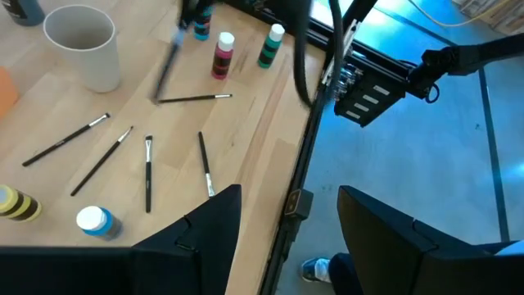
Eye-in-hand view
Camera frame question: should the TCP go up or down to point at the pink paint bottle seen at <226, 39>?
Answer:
Up.
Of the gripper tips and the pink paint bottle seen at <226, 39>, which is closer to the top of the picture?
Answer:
The pink paint bottle seen at <226, 39>.
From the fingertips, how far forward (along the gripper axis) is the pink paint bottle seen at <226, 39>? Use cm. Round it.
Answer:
Approximately 42 centimeters.
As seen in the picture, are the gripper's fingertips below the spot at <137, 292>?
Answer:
No.
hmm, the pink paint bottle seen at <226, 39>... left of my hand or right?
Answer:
Left.
